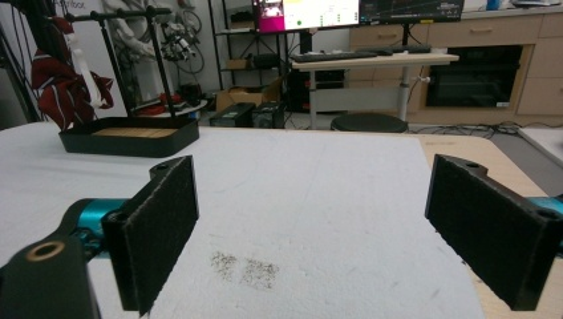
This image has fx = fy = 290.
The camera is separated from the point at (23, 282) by 0.05m.
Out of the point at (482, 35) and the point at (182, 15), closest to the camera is the point at (482, 35).
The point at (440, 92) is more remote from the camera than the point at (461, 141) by 1.88m.
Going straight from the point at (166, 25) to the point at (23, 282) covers 3.31m.
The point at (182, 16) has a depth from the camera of 3.05m.
